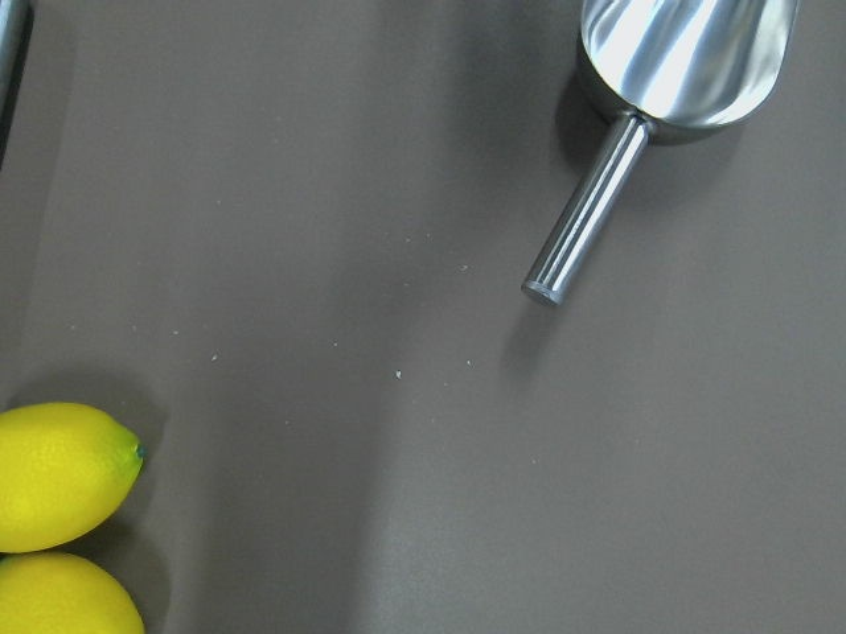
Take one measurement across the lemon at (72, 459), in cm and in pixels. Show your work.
Physical span: about 6.2 cm
Opposite edges: (72, 403), (72, 538)
Span in the image = 538 - 403 = 135 px
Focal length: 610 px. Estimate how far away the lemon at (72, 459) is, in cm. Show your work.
Depth = focal length * physical span / span in the image = 610 * 6.2 / 135 = 28.0 cm
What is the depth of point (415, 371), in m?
0.321
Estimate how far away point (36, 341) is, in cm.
32.6
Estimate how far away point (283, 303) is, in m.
0.324
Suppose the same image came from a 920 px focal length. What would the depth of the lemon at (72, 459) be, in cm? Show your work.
Depth = focal length * physical span / span in the image = 920 * 6.2 / 135 = 42.3 cm
